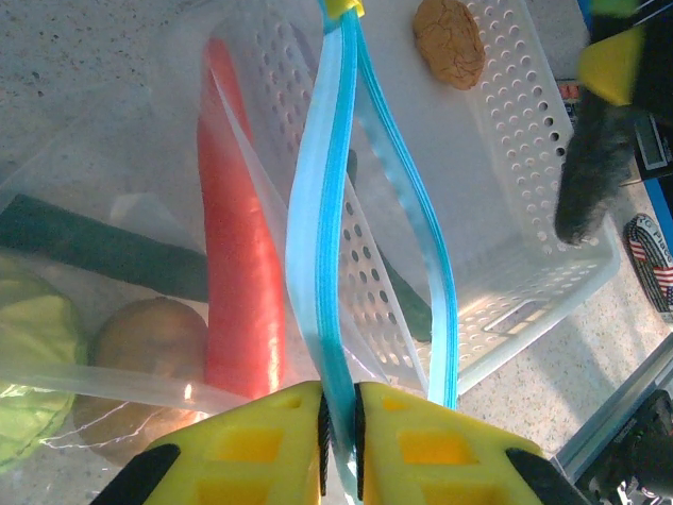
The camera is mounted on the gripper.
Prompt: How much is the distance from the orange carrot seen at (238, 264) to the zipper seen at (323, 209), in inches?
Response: 6.0 inches

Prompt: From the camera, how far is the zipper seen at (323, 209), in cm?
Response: 9.0 centimetres

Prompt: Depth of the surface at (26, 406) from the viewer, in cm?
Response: 17.3 centimetres

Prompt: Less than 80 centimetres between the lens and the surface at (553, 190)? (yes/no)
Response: yes

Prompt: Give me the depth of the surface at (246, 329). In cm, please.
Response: 23.0 centimetres

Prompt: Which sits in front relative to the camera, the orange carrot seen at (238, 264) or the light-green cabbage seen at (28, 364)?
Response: the light-green cabbage

